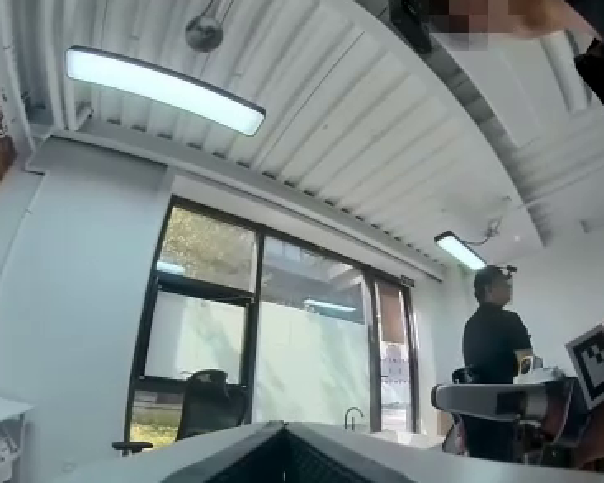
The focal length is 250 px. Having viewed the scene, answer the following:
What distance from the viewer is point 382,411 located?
2.455 meters

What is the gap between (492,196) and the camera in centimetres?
244.6

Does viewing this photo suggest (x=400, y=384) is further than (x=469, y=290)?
No

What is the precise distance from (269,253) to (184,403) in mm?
1652

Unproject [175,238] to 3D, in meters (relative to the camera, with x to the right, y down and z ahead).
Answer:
(-1.108, -0.063, 2.070)

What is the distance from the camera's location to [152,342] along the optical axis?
5.170 feet

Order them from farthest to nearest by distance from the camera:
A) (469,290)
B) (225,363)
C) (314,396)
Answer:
1. (469,290)
2. (314,396)
3. (225,363)

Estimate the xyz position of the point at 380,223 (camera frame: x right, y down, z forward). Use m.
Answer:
(0.941, -0.235, 3.023)

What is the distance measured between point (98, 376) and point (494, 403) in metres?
1.771

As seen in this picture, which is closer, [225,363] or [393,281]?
[225,363]

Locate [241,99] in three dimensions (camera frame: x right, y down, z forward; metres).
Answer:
(-0.322, -0.817, 1.360)

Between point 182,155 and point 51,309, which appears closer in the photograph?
point 51,309

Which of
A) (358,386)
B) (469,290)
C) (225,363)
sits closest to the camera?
(225,363)

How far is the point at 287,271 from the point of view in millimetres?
2590

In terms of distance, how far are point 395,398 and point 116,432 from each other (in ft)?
9.880

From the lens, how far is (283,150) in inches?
86.61

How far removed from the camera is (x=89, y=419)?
2.971ft

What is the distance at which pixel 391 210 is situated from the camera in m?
2.814

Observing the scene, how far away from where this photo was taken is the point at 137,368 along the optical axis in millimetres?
1396

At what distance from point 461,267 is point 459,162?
216.0 centimetres

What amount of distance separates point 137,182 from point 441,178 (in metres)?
2.706

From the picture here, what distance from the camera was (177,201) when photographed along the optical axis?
2.190m

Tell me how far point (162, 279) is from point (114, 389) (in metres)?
0.910
